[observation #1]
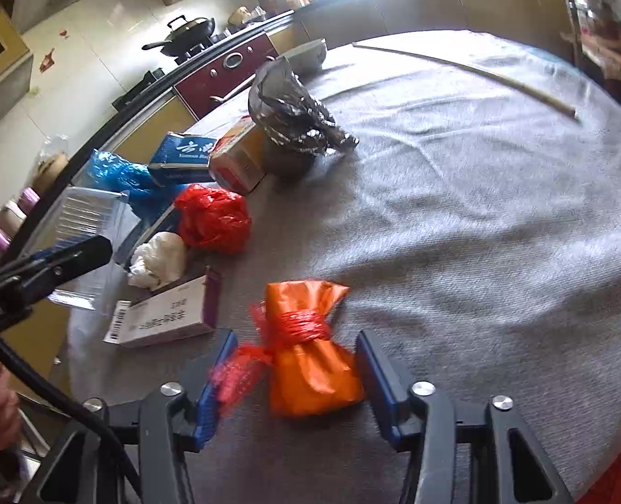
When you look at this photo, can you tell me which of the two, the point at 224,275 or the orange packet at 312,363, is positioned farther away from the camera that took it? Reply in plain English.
I think the point at 224,275.
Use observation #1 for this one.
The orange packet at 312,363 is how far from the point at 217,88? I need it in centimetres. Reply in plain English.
I'd say 98.6 cm.
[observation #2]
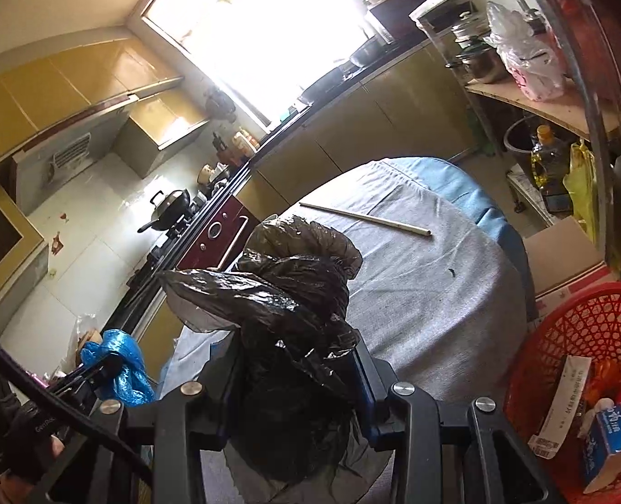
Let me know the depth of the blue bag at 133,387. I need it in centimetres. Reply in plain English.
Around 19.5 cm.
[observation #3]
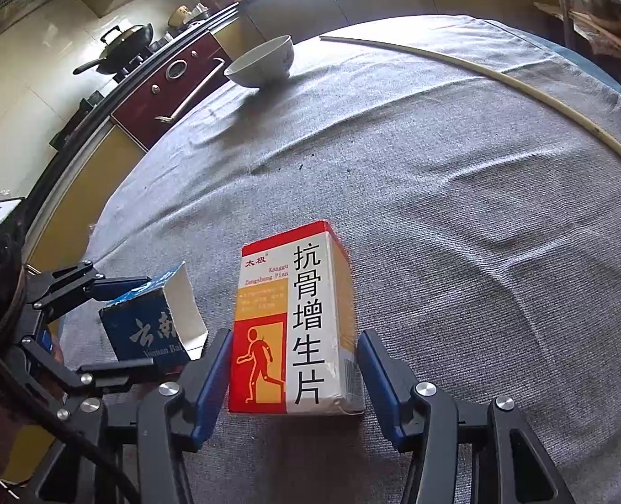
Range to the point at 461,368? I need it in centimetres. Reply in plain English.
That's 10.7 cm.
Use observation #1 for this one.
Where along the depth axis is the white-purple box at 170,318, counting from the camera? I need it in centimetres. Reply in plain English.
Estimated at 17.4 cm.
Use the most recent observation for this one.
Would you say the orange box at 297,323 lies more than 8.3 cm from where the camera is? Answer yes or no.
yes
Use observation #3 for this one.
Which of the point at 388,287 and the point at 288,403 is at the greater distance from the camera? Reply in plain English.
The point at 388,287 is further.
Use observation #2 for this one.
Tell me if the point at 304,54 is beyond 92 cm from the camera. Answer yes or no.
yes
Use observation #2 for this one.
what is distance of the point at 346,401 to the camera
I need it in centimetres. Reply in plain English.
Close to 9.8 cm.
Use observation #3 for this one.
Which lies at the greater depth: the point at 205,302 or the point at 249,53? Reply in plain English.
the point at 249,53
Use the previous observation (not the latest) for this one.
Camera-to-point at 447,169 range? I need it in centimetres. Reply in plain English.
Around 44.8 cm.
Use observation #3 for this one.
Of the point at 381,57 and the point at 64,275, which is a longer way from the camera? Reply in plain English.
The more distant is the point at 381,57.
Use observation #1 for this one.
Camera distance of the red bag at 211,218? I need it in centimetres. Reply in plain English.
19.3 cm or so.
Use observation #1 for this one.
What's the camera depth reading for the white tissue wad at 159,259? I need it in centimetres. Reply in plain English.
That's 20.2 cm.
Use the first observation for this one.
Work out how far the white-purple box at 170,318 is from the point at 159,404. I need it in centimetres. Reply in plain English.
roughly 12.5 cm
